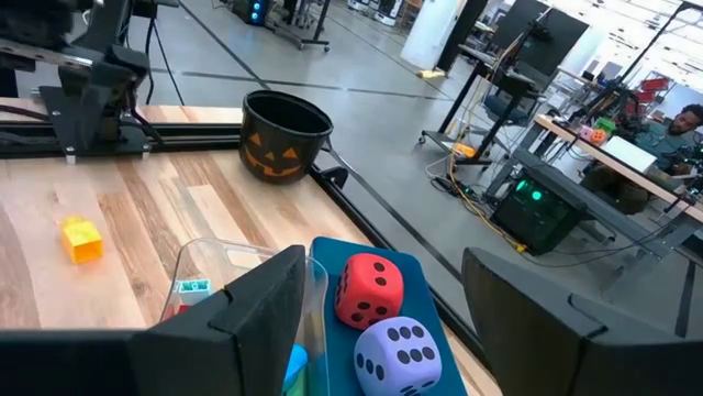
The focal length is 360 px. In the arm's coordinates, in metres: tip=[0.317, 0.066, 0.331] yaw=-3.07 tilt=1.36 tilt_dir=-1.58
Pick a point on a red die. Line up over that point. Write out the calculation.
Red die: at (369, 286)
Spot straight below the gripper: below the picture
Error right in the picture ≈ 0.111 m
Error up in the picture ≈ 0.260 m
Picture right, in the arm's axes = (cos(yaw), sin(yaw)) = (cos(-3.07), sin(-3.07)) = (-0.997, -0.072)
Picture up, in the arm's axes = (-sin(yaw), cos(yaw)) = (0.072, -0.997)
Move = error right · picture right + error up · picture up = 0.111 · (-0.997, -0.072) + 0.260 · (0.072, -0.997) = (-0.092, -0.267) m
Goal = tip + move = (0.317, 0.066) + (-0.092, -0.267) = (0.225, -0.201) m
Length of the move = √((-0.092)² + (-0.267)²) = 0.282 m
Already lined up (within 0.02 m)? 0.282 ≥ 0.02, so no
